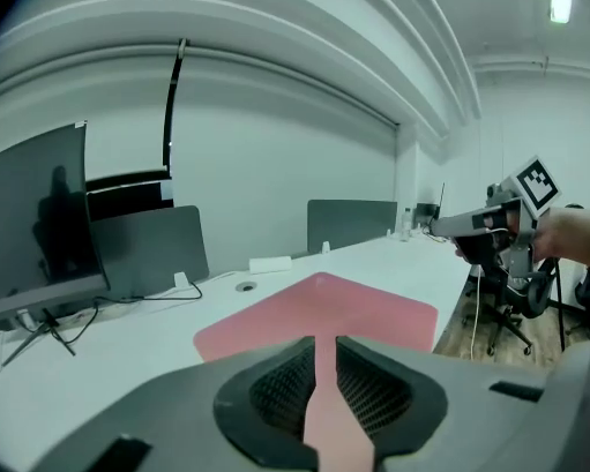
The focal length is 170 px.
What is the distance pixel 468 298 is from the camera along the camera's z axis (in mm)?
1317

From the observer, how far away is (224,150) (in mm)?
771

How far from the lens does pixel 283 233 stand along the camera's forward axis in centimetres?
100.6

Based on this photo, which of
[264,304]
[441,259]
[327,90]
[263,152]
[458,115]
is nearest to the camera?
[264,304]

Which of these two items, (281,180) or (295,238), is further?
(295,238)

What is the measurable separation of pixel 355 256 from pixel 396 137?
145.4 cm

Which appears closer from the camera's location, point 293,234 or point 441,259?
point 441,259

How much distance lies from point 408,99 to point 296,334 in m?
1.907

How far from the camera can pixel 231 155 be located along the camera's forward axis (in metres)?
0.791

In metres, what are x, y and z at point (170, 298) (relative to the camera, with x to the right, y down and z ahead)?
(-0.353, 0.164, 0.431)

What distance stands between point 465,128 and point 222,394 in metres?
2.965

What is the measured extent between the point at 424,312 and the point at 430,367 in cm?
40.9

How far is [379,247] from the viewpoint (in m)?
0.876

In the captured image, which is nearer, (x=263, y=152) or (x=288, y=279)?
(x=288, y=279)

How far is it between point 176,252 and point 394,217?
1261 millimetres

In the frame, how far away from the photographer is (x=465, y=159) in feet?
4.967

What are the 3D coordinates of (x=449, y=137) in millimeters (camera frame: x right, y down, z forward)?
(1971, -1383, 1630)

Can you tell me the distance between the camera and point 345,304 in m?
0.414

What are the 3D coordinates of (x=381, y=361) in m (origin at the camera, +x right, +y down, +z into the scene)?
(0.038, 0.057, 0.061)

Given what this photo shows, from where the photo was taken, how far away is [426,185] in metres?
1.580

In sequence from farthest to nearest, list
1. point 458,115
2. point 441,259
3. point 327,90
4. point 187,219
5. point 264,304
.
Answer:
1. point 458,115
2. point 327,90
3. point 441,259
4. point 187,219
5. point 264,304

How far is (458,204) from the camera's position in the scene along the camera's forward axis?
1.666m

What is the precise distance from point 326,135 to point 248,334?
113.5 centimetres
